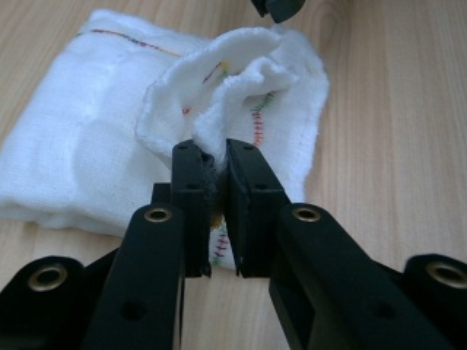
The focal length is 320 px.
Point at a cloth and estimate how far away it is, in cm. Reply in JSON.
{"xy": [254, 67], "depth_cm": 11.5}
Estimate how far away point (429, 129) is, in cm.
16.7
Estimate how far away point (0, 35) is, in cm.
22.8
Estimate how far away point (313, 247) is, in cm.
6.4
